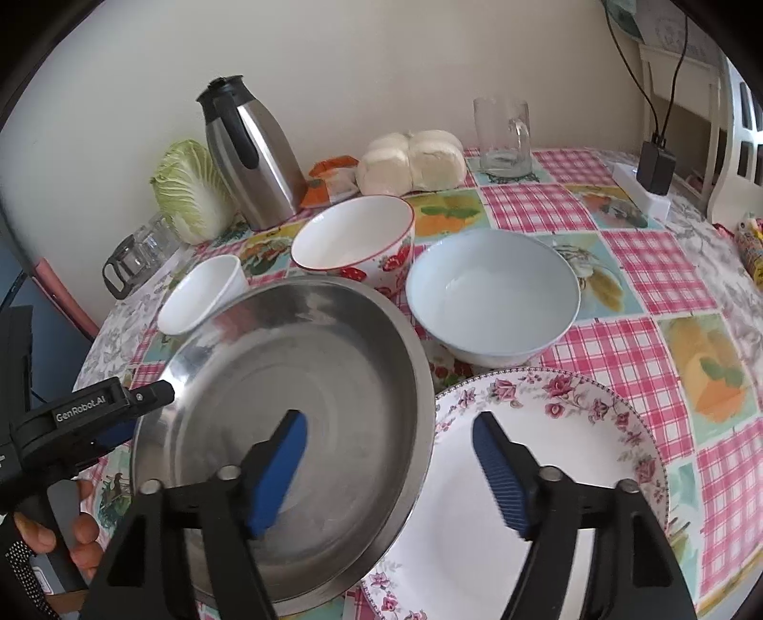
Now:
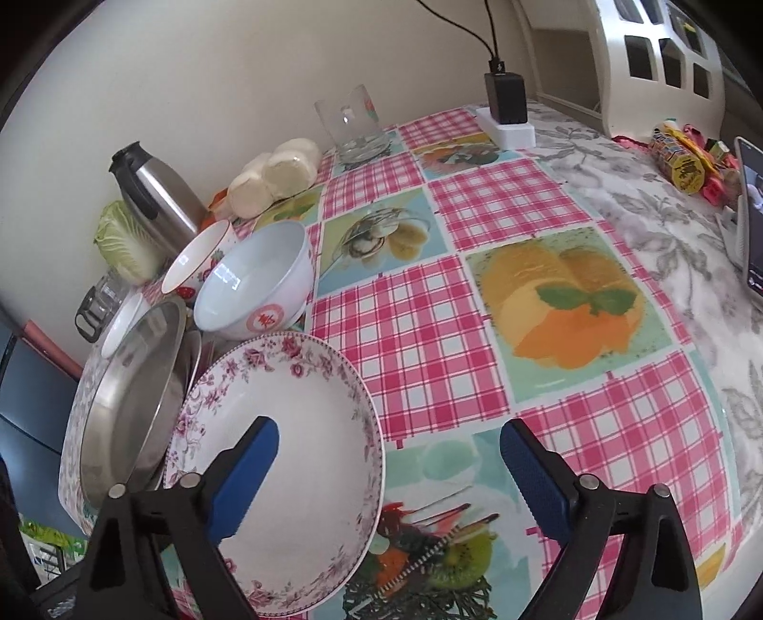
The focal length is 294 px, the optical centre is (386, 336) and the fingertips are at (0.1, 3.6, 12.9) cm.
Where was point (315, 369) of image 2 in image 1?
[580, 411]
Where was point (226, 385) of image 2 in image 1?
[451, 419]
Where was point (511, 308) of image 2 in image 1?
[690, 373]
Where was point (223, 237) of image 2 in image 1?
[412, 222]
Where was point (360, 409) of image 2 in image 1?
[634, 452]
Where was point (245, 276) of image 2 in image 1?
[452, 280]
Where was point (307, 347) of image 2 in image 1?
[583, 390]
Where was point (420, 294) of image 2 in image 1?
[635, 349]
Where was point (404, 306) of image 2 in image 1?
[625, 357]
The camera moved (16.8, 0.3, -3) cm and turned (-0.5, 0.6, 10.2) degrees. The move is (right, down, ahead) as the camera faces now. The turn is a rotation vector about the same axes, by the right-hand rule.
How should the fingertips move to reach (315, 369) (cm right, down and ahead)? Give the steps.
Match in image 1: (580, 411)
Lens distortion: too large to triangulate
Depth by eye ~ 17.9 cm
Right of the camera = (x - centre x) * depth / focal length = (315 - 386) * 17.9 / 294 = -4.3 cm
Down from the camera = (y - centre y) * depth / focal length = (369 - 336) * 17.9 / 294 = 2.0 cm
From the fingertips = (right, down, depth) - fingertips = (-4.3, 2.0, 17.9) - (0.1, 3.6, 12.9) = (-4.4, -1.6, 5.0) cm
Between the fingers? no
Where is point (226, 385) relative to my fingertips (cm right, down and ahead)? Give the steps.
Match in image 1: (451, 419)
Lens distortion: too large to triangulate
Depth by eye ~ 19.8 cm
Right of the camera ~ -12.2 cm
Down from the camera ~ 3.8 cm
From the fingertips = (right, down, depth) - fingertips = (-12.2, 3.8, 19.8) - (0.1, 3.6, 12.9) = (-12.3, 0.2, 6.9) cm
Between the fingers? no
